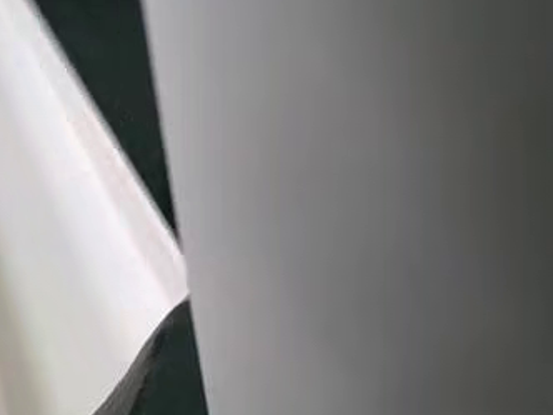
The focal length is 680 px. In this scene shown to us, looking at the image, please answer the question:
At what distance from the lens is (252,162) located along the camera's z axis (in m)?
0.047

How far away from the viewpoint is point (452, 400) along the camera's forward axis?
5.0 cm

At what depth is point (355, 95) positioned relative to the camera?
4.1 centimetres

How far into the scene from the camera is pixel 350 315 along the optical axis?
49 mm

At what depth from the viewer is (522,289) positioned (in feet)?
0.146

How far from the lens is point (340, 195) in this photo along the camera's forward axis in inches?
1.76

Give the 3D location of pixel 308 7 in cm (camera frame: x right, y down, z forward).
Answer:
(0.2, -1.2, 4.0)

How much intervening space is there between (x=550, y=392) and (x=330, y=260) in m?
0.019

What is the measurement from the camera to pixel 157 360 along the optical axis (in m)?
0.069

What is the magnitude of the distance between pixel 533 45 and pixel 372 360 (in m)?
0.025

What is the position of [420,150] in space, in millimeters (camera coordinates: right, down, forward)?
(9, -4, 42)

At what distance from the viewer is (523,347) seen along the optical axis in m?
0.047

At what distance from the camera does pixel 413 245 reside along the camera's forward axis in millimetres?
45

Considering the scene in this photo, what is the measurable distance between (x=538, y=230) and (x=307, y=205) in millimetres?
15

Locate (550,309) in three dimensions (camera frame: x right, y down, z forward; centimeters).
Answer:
(1.9, 0.7, 4.5)
